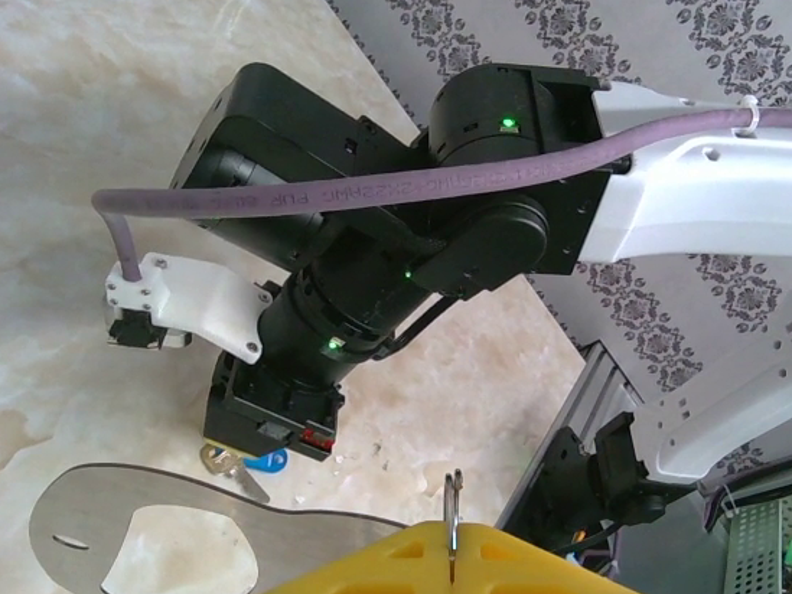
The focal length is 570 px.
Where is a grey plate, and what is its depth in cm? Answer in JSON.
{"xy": [90, 503], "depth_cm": 30.9}
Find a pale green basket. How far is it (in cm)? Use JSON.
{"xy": [763, 529], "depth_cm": 78.8}
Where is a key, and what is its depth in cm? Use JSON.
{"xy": [218, 460], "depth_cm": 36.8}
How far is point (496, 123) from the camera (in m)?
0.21
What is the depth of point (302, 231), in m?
0.23
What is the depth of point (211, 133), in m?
0.20
